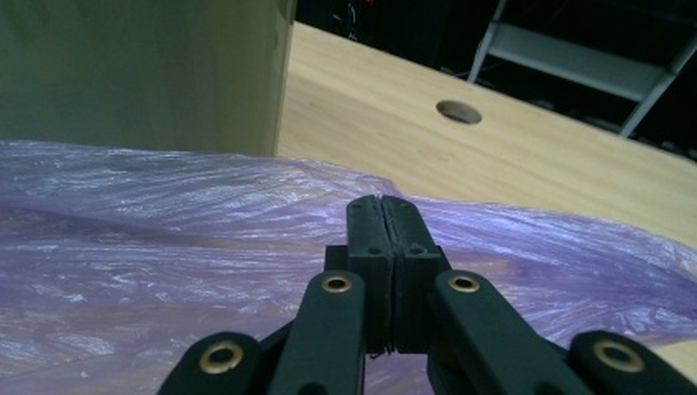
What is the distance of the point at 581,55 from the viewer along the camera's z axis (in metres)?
1.643

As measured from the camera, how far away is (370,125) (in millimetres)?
332

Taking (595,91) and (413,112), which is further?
(595,91)

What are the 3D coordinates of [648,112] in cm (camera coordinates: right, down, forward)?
(142.4, -40.1, 168.0)

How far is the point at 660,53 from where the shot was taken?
151.2cm

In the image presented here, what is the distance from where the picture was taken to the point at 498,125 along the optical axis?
0.370m

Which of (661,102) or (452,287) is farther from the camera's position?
(661,102)

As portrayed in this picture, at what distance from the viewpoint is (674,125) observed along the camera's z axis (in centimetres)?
166.6

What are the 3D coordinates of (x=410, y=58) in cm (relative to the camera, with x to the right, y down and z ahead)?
(32.3, -71.8, 184.4)

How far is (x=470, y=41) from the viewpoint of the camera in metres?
1.821

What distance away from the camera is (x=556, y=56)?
1.682 metres

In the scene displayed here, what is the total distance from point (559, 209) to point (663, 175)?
0.154m

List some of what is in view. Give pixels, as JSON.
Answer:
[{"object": "film", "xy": [165, 247]}]

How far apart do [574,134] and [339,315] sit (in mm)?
413

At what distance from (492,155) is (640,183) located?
14.0 centimetres

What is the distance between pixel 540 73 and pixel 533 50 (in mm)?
252

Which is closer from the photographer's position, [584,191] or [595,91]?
[584,191]

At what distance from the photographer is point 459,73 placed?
76.83 inches
